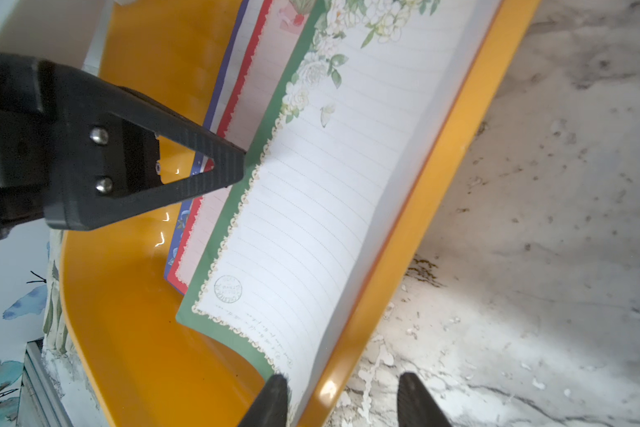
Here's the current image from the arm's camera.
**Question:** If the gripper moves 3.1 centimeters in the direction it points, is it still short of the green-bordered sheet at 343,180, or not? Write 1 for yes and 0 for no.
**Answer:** 1

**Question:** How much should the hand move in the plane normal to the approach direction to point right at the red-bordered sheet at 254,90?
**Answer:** Left: 5.5 centimeters and up: 8.5 centimeters

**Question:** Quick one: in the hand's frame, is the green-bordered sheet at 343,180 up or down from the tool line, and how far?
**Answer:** Up: 4.9 centimeters

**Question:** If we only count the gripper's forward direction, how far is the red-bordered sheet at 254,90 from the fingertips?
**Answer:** 14.2 centimeters

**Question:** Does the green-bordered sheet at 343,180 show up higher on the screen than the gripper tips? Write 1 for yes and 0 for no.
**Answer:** 1

